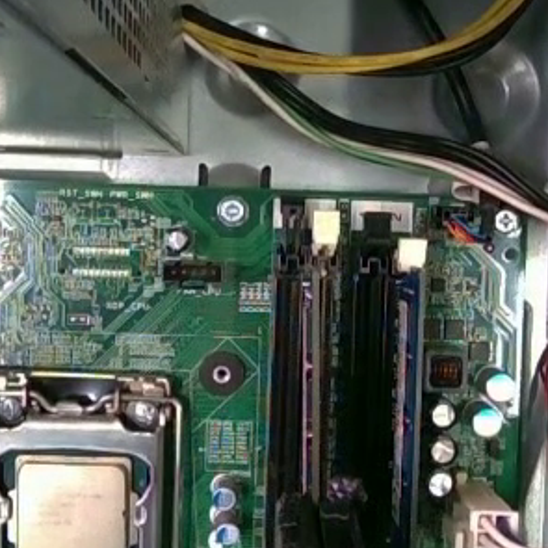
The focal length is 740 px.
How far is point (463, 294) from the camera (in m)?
0.20
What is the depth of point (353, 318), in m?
0.19
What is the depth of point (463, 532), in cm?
17.9
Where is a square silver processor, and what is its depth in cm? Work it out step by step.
Pixel: (73, 500)
Edges: (13, 517), (129, 517)
Size in pixels = 129 - 13 = 116 px
True size ≈ 3.0 cm
Distance = focal length · true size / size in pixels = 740 · 3.0 / 116 = 19.1 cm
